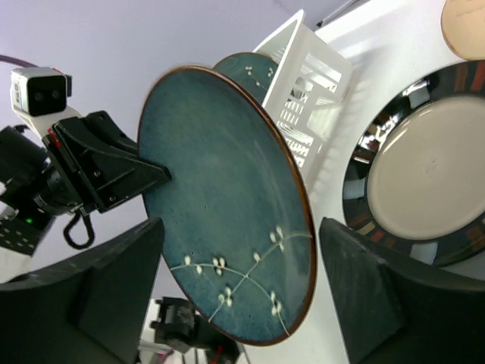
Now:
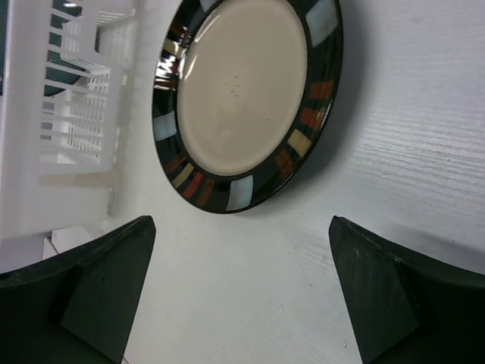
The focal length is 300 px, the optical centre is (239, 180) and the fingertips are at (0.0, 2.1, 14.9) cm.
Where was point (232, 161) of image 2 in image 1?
[414, 228]
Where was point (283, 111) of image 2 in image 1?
[481, 195]
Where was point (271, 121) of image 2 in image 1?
[465, 201]
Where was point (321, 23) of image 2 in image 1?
out of view
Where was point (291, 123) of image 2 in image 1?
out of view
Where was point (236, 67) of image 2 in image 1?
[436, 153]
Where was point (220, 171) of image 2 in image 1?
[399, 234]
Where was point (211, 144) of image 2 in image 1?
[395, 210]
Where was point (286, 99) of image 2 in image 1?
out of view
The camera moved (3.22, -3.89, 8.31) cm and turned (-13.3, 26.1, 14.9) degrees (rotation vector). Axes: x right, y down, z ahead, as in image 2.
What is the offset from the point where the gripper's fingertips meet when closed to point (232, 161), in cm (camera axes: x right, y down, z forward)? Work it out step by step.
In image 1: (414, 228)
Lens distortion: small
Without the rotation = (414, 228) rotated by (13.3, -26.1, -14.9) degrees = (259, 132)
Parallax in y = 132 - 161 = -29 px
Pixels from centre = 132 - 180 = -48 px
Depth = (focal length * move down - pixels from centre * move ahead) / parallax = (300 * (-3.89) - (-48) * 8.31) / (-29) = (-1167 - (-398.88)) / (-29) = -768.12 / (-29) = 26.5 cm
Right of the camera = (x - centre x) * depth / focal length = (232 - 239) * 26.5 / 300 = -0.6 cm
Down from the camera = (y - centre y) * depth / focal length = (161 - 180) * 26.5 / 300 = -1.7 cm
Offset = (right, down, depth) - fingertips = (-0.6, -1.7, 26.5) - (0.0, 2.1, 14.9) = (-0.6, -3.8, 11.6) cm
Would the fingertips close on that exact spot? no
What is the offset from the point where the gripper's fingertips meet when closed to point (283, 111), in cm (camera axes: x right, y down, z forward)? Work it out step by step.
In image 1: (481, 195)
Lens distortion: small
Without the rotation = (481, 195) rotated by (13.3, -26.1, -14.9) degrees = (300, 92)
Parallax in y = 92 - 111 = -19 px
Pixels from centre = 92 - 180 = -88 px
Depth = (focal length * move down - pixels from centre * move ahead) / parallax = (300 * (-3.89) - (-88) * 8.31) / (-19) = (-1167 - (-731.28)) / (-19) = -435.72 / (-19) = 22.9 cm
Right of the camera = (x - centre x) * depth / focal length = (283 - 239) * 22.9 / 300 = 3.4 cm
Down from the camera = (y - centre y) * depth / focal length = (111 - 180) * 22.9 / 300 = -5.3 cm
Offset = (right, down, depth) - fingertips = (3.4, -5.3, 22.9) - (0.0, 2.1, 14.9) = (3.4, -7.4, 8.0) cm
Would the fingertips close on that exact spot? no
